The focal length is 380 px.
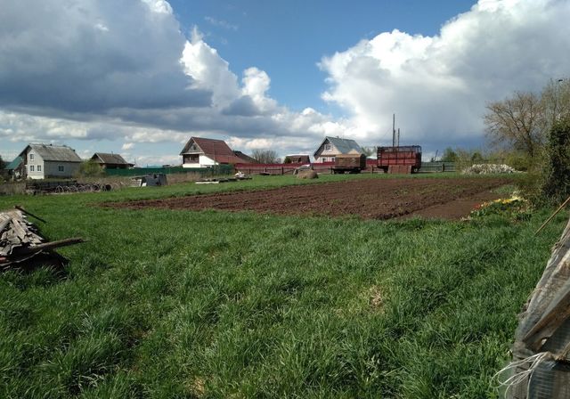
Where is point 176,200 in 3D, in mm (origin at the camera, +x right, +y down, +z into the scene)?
(-5283, 65, 18625)

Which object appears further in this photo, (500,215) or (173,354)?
(500,215)

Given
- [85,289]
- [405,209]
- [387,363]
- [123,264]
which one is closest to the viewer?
[387,363]

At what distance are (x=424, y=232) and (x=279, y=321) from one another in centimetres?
485

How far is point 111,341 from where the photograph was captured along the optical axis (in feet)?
11.3

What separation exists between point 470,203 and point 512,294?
11494mm

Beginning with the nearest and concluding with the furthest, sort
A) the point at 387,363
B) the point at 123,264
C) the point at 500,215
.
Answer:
the point at 387,363 < the point at 123,264 < the point at 500,215

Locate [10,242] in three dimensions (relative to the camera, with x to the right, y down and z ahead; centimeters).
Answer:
(-382, 60, 530)

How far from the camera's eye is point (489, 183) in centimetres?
2556

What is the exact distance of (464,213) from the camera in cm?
1159

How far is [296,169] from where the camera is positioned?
181 feet

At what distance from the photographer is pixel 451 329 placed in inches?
131

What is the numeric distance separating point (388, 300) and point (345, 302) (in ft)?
1.57

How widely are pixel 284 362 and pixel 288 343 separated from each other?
31 centimetres

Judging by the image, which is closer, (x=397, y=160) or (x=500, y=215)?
(x=500, y=215)

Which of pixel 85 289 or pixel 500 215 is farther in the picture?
pixel 500 215

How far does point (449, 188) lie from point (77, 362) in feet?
71.1

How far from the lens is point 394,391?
2.73 meters

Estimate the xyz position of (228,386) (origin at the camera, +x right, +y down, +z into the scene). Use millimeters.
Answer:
(-420, 1393, 2834)

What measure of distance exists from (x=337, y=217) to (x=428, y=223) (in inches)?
113

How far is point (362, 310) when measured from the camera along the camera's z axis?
3969mm

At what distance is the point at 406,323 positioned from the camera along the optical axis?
3523 mm

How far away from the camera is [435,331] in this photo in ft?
10.9
